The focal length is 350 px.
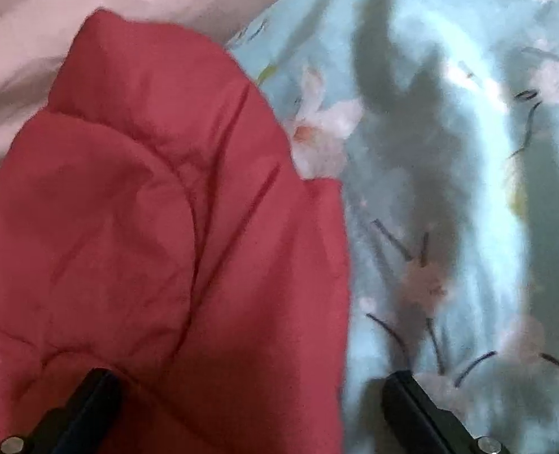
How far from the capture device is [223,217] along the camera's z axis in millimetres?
114

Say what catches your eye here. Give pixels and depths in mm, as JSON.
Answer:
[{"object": "sheet", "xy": [521, 228], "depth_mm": 96}, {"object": "jacket", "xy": [153, 255], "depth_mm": 112}]

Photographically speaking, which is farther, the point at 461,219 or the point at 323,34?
the point at 323,34

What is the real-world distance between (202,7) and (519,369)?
26.6 centimetres

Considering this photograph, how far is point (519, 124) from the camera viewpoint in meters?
0.107

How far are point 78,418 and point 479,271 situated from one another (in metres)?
0.128

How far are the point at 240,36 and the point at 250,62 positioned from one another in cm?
3.5

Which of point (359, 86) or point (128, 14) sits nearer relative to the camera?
point (359, 86)

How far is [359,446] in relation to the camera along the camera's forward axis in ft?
0.329

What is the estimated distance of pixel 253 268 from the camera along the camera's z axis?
0.108 metres

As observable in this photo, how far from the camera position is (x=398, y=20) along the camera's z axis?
13.8 centimetres

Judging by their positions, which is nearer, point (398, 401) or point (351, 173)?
point (398, 401)

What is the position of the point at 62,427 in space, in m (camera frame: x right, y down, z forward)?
(-0.056, 0.051, 0.067)

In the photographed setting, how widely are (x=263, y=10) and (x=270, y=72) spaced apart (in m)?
0.069

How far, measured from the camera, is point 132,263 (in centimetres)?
11.3

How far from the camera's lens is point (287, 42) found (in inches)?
7.67

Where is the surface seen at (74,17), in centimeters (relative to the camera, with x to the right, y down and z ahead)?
(-14.4, -16.4, 19.1)

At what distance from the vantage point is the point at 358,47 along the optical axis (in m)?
0.158
